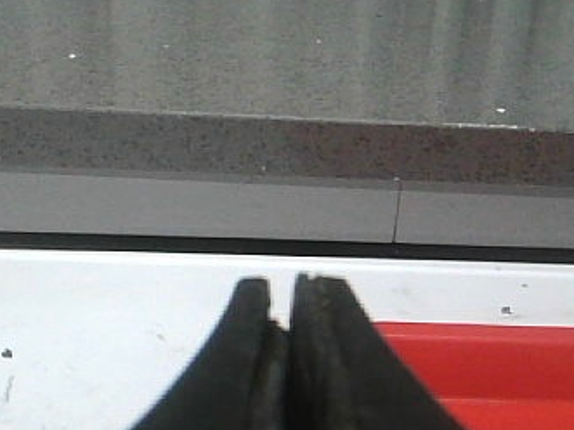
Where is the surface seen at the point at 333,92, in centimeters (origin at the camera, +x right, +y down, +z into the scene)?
(3.1, -8.1, 55.8)

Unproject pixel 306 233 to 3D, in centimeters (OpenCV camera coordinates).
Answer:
(1.3, 1.2, 56.0)

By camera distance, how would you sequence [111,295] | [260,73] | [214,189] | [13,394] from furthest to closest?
[260,73] → [214,189] → [111,295] → [13,394]

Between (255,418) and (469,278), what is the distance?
18.64 inches

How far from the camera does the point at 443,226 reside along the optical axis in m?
0.562

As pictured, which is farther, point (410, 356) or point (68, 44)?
point (68, 44)

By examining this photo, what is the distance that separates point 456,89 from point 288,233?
0.506ft

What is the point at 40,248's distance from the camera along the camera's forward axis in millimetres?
547

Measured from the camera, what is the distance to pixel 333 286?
0.378 ft

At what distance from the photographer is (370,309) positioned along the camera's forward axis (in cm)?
50.1

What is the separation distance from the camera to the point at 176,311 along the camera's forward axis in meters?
0.488

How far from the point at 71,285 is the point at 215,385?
17.14 inches

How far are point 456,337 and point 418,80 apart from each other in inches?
9.03

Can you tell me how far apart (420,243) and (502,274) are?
0.056 metres

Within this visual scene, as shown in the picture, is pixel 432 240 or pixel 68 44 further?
pixel 68 44

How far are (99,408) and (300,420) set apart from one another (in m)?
0.327

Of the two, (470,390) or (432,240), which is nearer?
(470,390)

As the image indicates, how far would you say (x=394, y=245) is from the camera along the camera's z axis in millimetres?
572

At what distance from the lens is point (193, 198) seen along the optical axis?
0.542 metres

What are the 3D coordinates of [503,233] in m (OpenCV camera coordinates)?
(0.144, 0.012, 0.566)

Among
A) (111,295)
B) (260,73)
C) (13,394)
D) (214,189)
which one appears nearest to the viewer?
(13,394)

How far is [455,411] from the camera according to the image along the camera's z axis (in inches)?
16.43

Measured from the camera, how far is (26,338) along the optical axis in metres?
0.457
